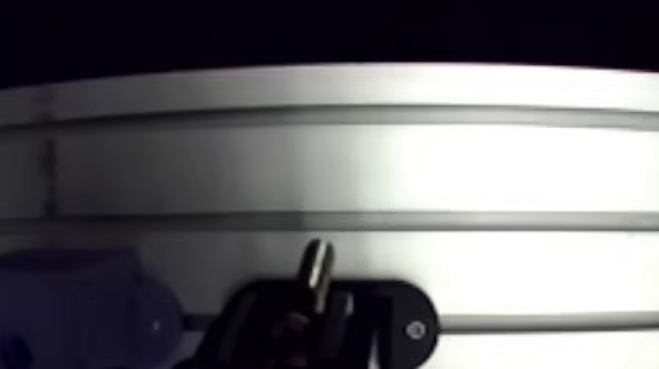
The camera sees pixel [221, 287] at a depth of 12.6 inches.
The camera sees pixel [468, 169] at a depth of 12.0 inches.
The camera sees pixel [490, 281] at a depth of 12.0 inches.
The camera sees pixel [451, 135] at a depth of 12.0 inches.
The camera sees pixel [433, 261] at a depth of 12.1 inches.
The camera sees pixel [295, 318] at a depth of 6.8 inches.
